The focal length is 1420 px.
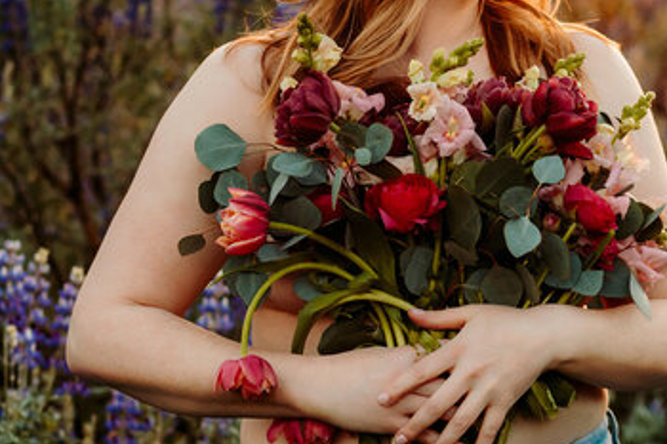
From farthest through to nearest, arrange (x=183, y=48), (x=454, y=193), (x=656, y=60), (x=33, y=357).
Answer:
1. (x=656, y=60)
2. (x=183, y=48)
3. (x=33, y=357)
4. (x=454, y=193)

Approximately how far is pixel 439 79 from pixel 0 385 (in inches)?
86.5

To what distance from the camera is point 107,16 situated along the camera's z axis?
4.09 meters

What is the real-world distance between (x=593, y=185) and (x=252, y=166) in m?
0.46

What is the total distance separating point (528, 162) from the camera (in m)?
1.72

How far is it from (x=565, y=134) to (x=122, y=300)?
2.05 ft

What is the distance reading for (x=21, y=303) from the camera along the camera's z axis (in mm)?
2969

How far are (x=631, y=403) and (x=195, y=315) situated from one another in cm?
159

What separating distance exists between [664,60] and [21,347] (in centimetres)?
410

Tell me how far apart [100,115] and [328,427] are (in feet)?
7.80

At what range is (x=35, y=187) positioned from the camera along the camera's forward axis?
4.13m

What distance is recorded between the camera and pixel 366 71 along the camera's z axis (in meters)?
1.93

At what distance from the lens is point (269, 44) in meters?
1.97

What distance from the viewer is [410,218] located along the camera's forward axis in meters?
1.65

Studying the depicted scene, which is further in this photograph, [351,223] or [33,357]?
[33,357]

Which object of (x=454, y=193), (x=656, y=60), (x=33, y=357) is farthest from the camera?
(x=656, y=60)

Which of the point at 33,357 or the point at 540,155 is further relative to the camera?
the point at 33,357

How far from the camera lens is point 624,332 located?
1792mm

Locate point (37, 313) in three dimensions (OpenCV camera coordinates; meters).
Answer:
(-0.60, 0.19, 2.94)

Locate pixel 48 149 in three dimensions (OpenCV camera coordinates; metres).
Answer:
(-0.83, -0.21, 4.18)

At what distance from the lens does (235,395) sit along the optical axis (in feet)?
5.89

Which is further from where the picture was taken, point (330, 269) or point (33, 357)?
point (33, 357)

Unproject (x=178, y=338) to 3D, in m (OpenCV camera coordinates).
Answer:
(-0.20, 0.15, 1.85)
